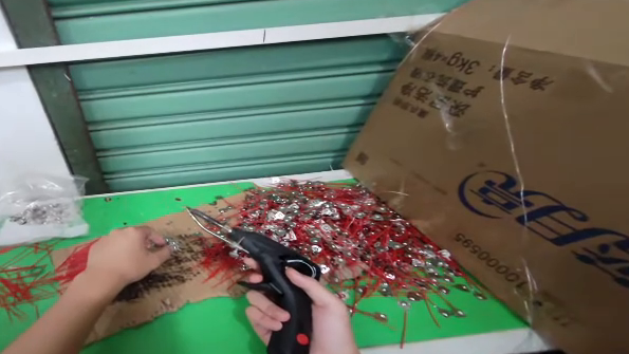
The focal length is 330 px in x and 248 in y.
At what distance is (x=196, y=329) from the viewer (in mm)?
379

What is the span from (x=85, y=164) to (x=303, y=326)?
1.498 ft

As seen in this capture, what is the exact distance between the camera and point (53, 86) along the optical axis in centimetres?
37.3

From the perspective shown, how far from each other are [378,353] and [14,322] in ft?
1.421

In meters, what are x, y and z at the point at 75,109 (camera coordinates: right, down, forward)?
(-0.342, -0.142, 0.415)

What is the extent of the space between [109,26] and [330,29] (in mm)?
299

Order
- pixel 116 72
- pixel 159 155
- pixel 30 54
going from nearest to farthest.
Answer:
1. pixel 30 54
2. pixel 116 72
3. pixel 159 155

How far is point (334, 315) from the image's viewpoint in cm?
38.8

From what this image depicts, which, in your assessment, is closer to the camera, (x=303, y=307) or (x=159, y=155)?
(x=303, y=307)

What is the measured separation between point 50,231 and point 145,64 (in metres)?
0.383

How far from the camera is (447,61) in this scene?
0.553 metres

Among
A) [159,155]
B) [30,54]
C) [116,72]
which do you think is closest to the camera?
[30,54]

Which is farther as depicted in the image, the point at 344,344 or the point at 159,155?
the point at 159,155

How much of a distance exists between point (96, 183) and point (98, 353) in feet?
1.220

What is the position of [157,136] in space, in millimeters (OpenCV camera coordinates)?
(-263, -99, 551)

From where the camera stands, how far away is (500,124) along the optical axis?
1.679ft

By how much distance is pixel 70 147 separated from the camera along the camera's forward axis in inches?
17.96

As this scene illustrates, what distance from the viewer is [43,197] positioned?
459 millimetres

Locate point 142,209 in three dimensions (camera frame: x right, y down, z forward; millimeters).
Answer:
(-287, 80, 537)

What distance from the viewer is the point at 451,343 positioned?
1.564 feet

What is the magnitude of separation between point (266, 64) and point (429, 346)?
51.7cm

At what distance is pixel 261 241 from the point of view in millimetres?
408
